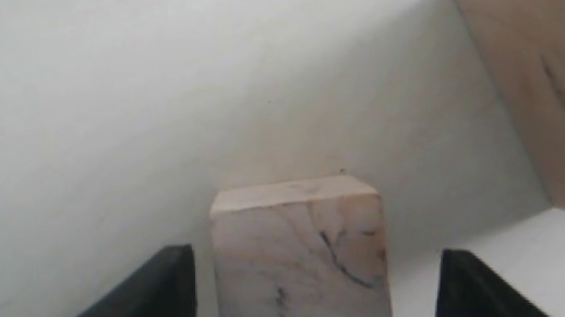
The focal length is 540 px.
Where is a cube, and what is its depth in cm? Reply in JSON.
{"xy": [301, 267], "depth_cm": 12.4}
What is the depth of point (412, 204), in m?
0.167
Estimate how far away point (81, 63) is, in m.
0.153
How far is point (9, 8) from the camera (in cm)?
15.0
